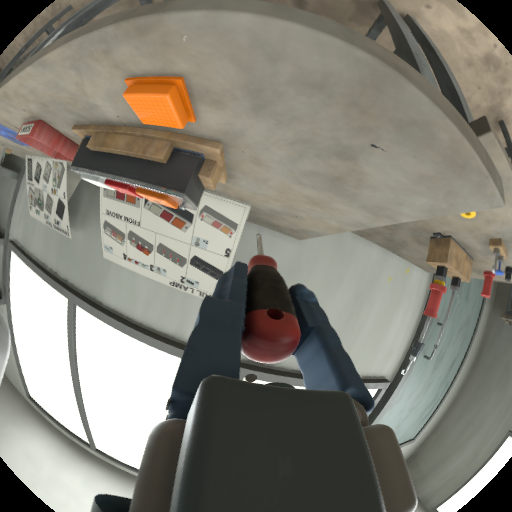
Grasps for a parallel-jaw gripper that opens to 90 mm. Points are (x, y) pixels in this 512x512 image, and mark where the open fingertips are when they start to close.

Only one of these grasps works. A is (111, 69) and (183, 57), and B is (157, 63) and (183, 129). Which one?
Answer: B

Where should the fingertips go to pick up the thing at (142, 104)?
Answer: [[120, 82], [199, 104]]

